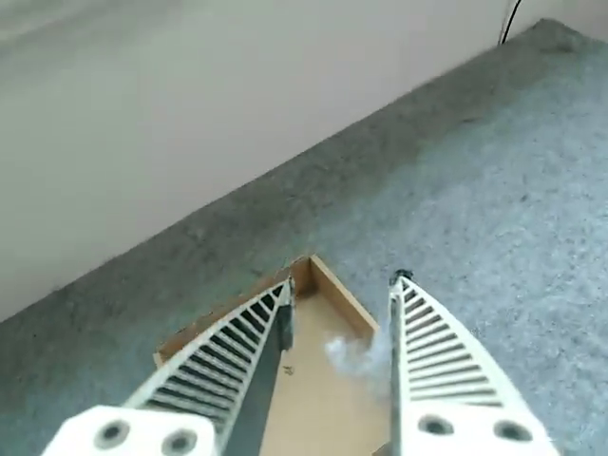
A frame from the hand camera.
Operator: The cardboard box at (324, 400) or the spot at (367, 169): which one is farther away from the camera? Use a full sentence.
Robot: Ranking the cardboard box at (324, 400) and the spot at (367, 169) by depth, the farther comes out as the spot at (367, 169).
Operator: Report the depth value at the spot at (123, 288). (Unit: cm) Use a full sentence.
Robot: Measured from the camera, the spot at (123, 288) is 43.5 centimeters away.
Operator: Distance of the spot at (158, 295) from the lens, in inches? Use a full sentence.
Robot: In this image, the depth of the spot at (158, 295) is roughly 16.6 inches.
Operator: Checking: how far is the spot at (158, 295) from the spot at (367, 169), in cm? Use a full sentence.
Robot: The spot at (158, 295) and the spot at (367, 169) sit about 26.0 centimeters from each other.
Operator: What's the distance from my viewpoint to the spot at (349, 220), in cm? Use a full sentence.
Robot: The camera sees the spot at (349, 220) at a depth of 44.0 centimeters.
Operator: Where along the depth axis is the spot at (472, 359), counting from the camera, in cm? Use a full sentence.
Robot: Measured from the camera, the spot at (472, 359) is 9.2 centimeters away.
